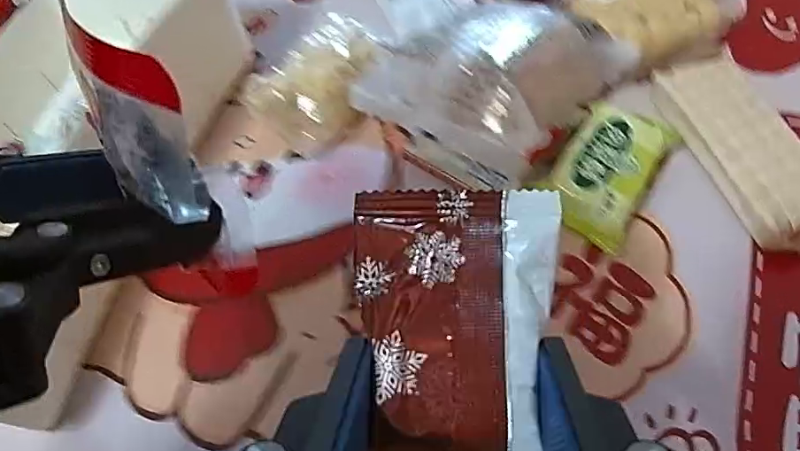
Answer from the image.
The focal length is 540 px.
<question>Turn this picture upside down. Is the long pale wafer pack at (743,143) then on the left or right of the dark red patterned packet at (424,251)?</question>
<answer>left</answer>
<question>To push the dark red patterned packet at (424,251) closer to the long pale wafer pack, which way in the camera image should the gripper shove it, left or right?</question>
<answer>right</answer>
<question>Suppose a radar at the camera lens pinged once. Would the echo off the long pale wafer pack arrive after the echo off the dark red patterned packet at (424,251)?</question>
<answer>yes</answer>
<question>Would the dark red patterned packet at (424,251) need a longer hook than the long pale wafer pack to pull it in to the camera?</question>
<answer>no</answer>
<question>If you index the photo as a matrix with rows counted from the top, does the dark red patterned packet at (424,251) sit in an earlier row than the long pale wafer pack?</question>
<answer>no</answer>
